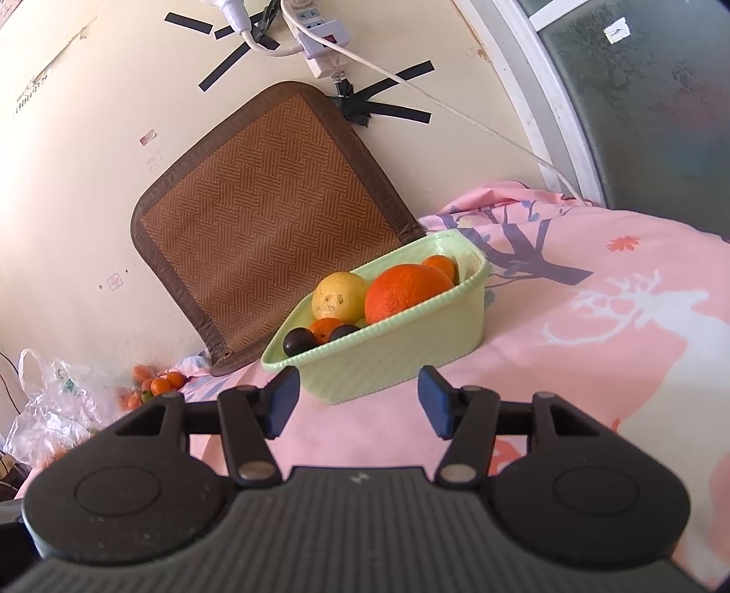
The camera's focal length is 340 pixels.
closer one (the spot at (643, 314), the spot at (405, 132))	the spot at (643, 314)
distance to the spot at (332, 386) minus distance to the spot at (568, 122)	-131mm
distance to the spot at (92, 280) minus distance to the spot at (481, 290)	298mm
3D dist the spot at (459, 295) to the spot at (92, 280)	631mm
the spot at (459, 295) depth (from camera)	184mm
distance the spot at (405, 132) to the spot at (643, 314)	415mm
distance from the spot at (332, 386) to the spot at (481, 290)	116mm
